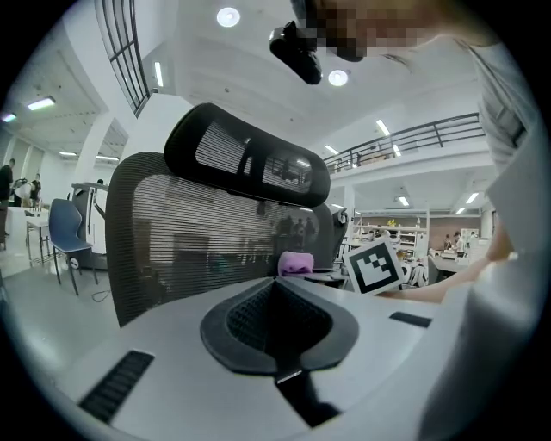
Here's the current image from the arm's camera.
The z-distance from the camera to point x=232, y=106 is 455.9 cm.
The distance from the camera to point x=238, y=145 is 22.7 cm.
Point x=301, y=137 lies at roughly 578.1 cm from the camera.
